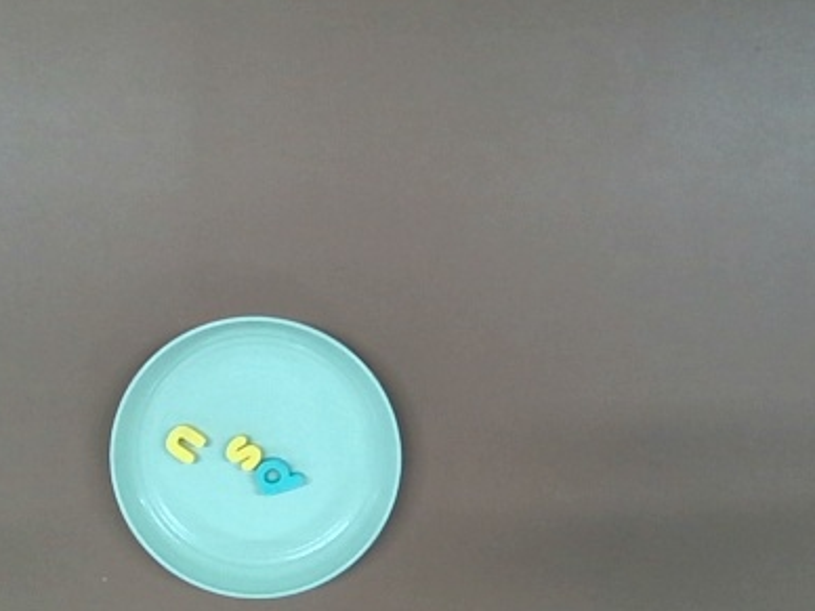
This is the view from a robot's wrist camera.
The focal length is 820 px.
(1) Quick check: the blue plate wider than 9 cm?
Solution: Yes.
